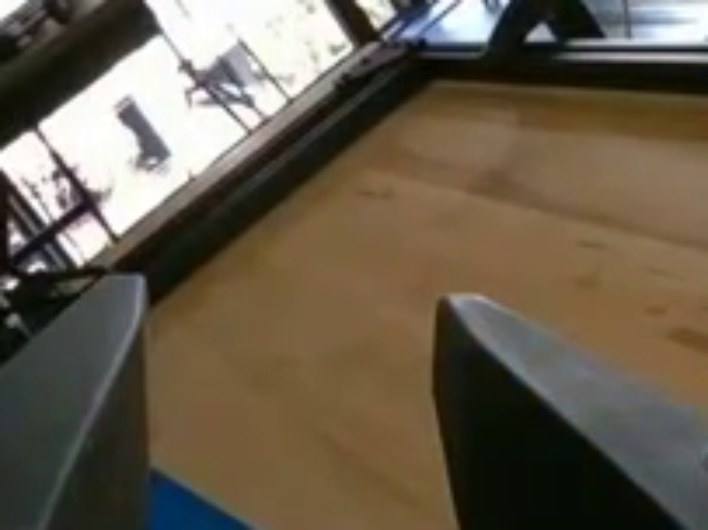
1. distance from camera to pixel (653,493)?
about 7.2cm
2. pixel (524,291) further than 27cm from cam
yes
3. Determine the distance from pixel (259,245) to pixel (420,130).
about 13.0cm
